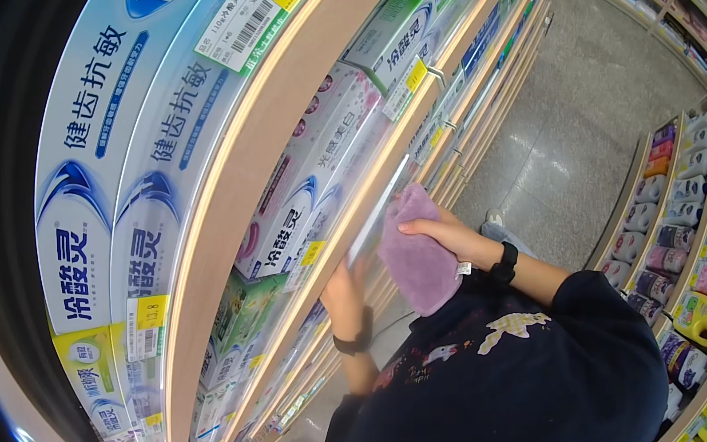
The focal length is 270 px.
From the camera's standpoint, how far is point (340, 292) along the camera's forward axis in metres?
0.402

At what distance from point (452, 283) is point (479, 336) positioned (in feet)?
0.335

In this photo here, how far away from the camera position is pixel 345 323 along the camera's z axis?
1.321 feet

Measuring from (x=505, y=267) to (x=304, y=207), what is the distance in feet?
0.873

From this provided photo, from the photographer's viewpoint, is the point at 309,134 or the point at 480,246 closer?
the point at 309,134

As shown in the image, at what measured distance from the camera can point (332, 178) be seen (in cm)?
28.0

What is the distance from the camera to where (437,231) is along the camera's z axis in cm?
34.0

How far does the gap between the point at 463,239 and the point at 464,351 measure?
148 millimetres

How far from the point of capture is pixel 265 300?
305mm

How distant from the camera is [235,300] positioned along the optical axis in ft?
0.878

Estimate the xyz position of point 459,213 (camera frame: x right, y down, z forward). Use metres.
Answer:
(0.565, -0.039, 1.381)

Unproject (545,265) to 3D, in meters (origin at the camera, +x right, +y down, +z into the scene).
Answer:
(0.266, 0.063, 0.307)

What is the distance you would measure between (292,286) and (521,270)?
303 millimetres

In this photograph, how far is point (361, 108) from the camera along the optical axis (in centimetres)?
24.2

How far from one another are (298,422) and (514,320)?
2560mm

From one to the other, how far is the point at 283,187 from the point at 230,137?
0.346 ft

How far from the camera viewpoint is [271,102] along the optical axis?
0.137 meters

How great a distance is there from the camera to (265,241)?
0.822 ft

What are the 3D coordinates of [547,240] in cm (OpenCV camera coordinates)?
(103.2, 11.0, 118.7)
